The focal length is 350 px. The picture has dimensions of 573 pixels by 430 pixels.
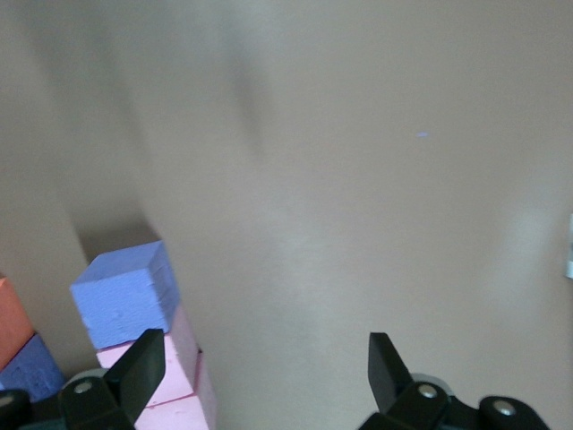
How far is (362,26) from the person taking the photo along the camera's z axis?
28.8 centimetres

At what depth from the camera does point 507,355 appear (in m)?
0.420

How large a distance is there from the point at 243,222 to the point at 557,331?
407mm

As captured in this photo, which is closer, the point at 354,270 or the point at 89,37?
the point at 89,37

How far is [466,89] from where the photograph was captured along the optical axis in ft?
1.040

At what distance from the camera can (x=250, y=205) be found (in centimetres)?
31.7

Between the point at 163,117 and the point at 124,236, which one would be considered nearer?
the point at 163,117

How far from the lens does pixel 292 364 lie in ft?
1.225

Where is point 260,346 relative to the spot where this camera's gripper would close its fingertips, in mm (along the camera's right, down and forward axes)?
(-20, 70, 196)

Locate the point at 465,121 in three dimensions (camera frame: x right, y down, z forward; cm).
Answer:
(16.6, -9.2, 32.6)

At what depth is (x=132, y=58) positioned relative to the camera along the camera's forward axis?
0.269 metres

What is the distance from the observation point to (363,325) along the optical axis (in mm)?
374

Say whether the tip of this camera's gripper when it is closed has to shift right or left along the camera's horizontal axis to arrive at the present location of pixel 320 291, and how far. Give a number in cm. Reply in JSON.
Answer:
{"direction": "right", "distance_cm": 4.2}

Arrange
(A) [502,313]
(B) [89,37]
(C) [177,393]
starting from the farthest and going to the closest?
(A) [502,313]
(C) [177,393]
(B) [89,37]

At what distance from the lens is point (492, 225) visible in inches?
14.29

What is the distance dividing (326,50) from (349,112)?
55 mm

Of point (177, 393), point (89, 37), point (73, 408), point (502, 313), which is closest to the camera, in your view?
point (73, 408)

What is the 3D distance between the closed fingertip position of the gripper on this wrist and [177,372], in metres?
0.157

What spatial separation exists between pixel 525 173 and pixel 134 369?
38.8 centimetres

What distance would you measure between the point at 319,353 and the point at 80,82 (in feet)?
1.103

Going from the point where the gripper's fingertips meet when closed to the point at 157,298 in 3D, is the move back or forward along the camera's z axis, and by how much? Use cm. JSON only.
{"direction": "forward", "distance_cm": 9.6}

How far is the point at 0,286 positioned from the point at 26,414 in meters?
0.261

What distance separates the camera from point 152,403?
0.940 ft

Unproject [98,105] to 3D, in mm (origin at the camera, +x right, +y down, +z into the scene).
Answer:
(-153, -91, 275)

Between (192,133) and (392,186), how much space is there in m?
0.191

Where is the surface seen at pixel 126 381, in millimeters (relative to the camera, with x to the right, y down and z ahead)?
(-55, 55, 116)
